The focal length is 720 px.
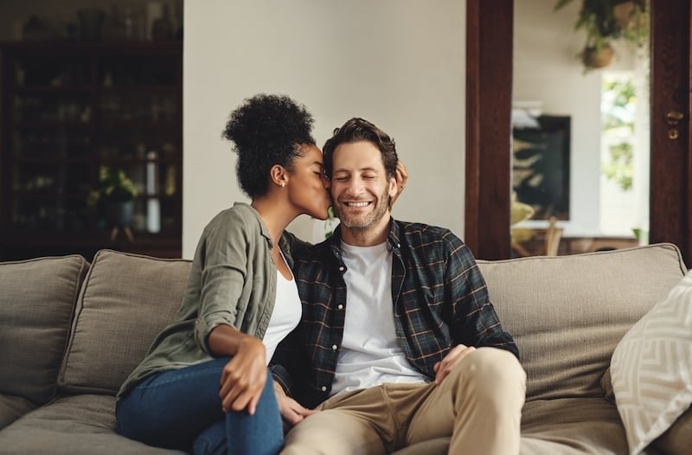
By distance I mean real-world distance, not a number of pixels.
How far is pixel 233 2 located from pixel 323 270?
1.40m

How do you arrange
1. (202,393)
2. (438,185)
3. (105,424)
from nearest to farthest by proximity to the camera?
1. (202,393)
2. (105,424)
3. (438,185)

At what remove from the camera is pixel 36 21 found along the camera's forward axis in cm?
548

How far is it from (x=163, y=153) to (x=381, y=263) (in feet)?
12.5

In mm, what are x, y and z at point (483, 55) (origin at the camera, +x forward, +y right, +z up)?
(2938, 558, 699)

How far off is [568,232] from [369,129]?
1.38 meters

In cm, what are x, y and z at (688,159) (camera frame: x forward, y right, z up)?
(286, 136, 27)

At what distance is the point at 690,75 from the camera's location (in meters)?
2.84

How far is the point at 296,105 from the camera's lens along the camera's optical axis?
2020 mm

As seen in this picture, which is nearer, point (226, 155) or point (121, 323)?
point (121, 323)

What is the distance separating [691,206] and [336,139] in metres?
1.63

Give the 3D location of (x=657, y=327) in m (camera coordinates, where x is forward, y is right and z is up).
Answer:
(1.74, 0.75, -0.24)

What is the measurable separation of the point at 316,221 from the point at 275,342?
91cm

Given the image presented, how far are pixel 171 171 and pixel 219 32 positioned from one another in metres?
2.71

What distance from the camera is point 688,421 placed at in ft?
5.08

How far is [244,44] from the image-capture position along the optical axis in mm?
2896

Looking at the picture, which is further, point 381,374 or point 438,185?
point 438,185

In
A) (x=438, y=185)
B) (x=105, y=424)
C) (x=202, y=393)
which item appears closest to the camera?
(x=202, y=393)

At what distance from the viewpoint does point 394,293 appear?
1.96m

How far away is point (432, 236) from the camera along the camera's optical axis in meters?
2.04

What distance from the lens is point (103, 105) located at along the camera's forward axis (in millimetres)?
5410

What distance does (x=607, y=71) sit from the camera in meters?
3.01

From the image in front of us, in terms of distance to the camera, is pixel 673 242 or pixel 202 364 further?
pixel 673 242
